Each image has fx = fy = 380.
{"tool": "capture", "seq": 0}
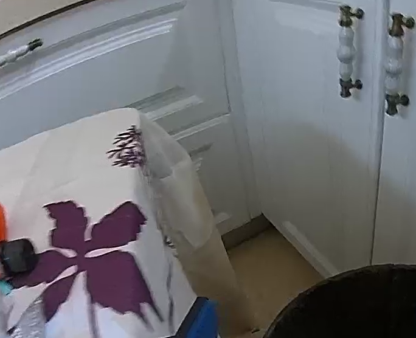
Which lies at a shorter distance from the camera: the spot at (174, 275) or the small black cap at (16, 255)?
the small black cap at (16, 255)
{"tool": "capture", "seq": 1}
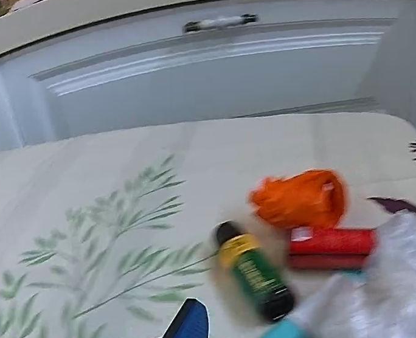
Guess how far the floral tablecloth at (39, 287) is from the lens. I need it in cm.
23.6 centimetres
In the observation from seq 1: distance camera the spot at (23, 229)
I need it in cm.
30.4 centimetres
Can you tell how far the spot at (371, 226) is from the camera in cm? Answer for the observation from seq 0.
53.4 centimetres
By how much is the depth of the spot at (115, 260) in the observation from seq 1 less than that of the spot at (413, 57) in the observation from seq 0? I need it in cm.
9.5 centimetres
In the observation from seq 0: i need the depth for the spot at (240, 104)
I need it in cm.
81.6 centimetres
